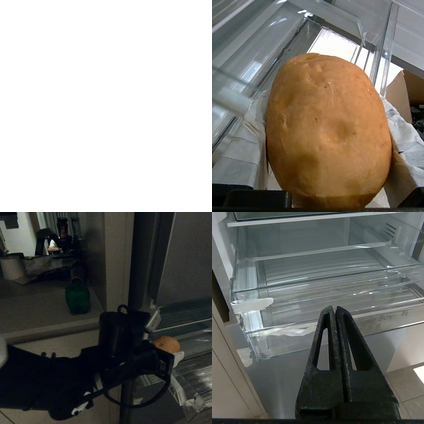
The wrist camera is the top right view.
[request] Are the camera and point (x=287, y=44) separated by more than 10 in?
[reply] yes
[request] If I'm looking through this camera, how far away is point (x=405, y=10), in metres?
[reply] Somewhere near 0.495 m.
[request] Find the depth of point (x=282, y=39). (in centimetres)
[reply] 49.1 cm or so.
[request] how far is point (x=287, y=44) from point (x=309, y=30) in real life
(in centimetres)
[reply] About 9.5 cm apart.
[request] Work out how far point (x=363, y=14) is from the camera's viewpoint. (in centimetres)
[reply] That's 53.5 cm.
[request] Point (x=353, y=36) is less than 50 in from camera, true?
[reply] yes
